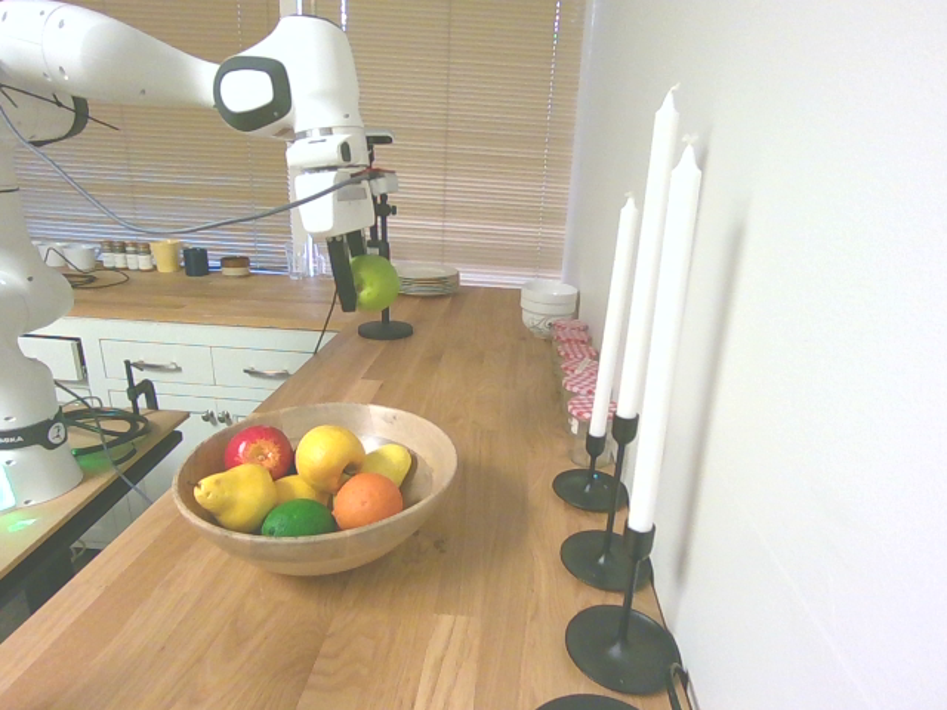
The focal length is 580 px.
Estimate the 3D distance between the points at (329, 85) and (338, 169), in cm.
10.2
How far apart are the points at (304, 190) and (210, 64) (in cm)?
31.9
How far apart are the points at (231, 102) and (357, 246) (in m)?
0.223
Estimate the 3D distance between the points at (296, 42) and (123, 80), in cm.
26.0
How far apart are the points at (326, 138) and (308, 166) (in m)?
0.054
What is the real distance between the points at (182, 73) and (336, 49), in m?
0.270
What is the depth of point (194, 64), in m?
0.793
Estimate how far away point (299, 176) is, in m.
0.650
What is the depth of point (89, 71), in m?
0.718
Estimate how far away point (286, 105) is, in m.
0.678
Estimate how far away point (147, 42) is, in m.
0.749
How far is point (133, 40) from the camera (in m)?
0.734
